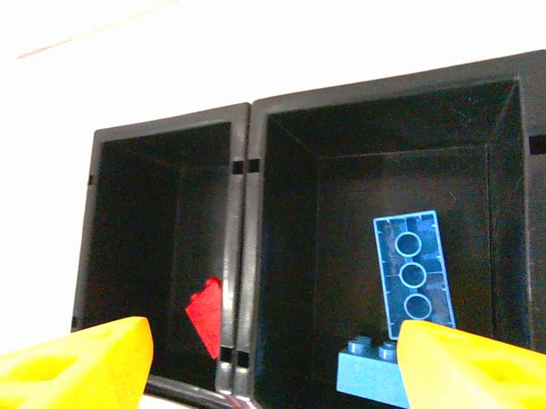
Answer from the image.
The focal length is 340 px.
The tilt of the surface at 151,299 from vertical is 6 deg.
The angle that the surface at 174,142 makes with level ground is 89 deg.
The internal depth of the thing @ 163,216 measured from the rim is 7.7 centimetres.
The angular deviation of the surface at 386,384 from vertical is 81 deg.
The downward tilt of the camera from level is 62 deg.
